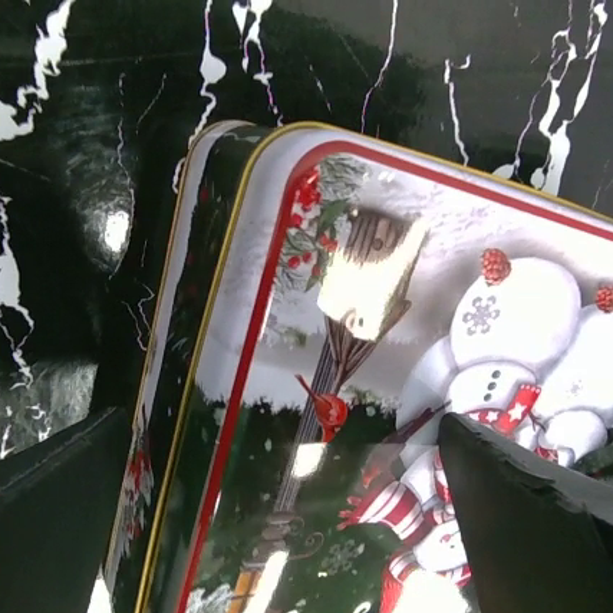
Does the tin at [404, 361] lie on the left-hand or right-hand side of the gripper?
My answer: right.

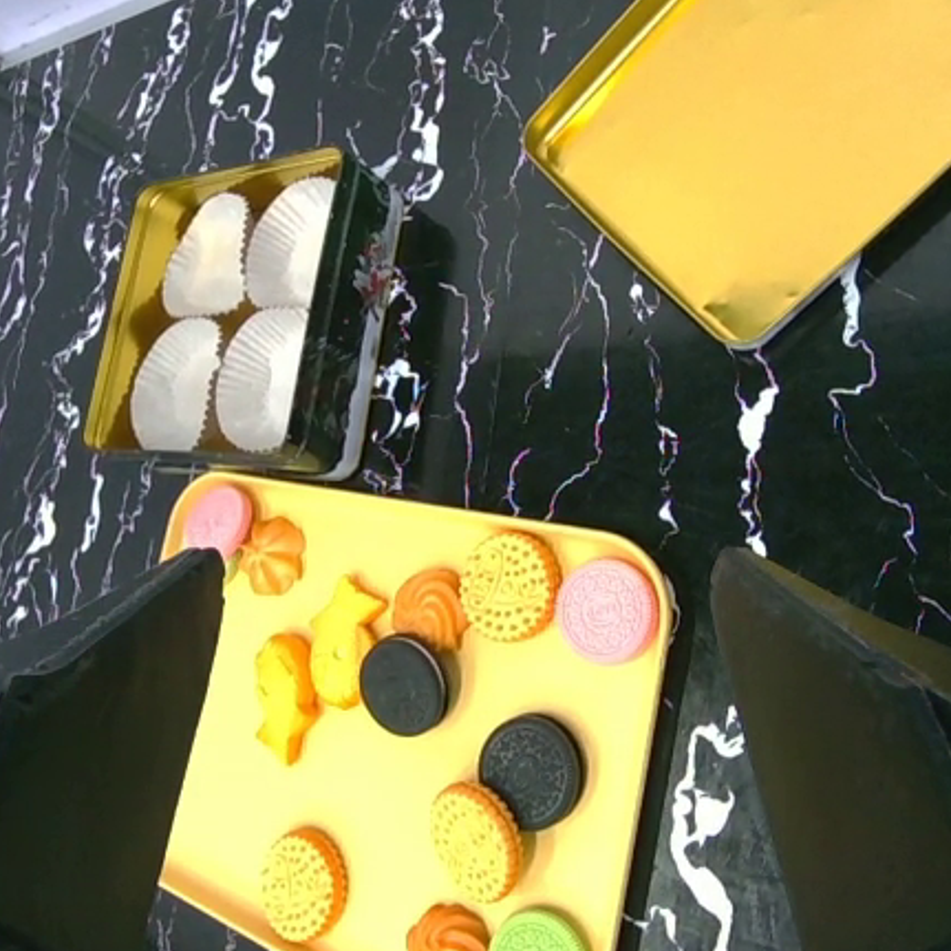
Does the cookies lie on the left-hand or right-hand side of the gripper?
My answer: right.

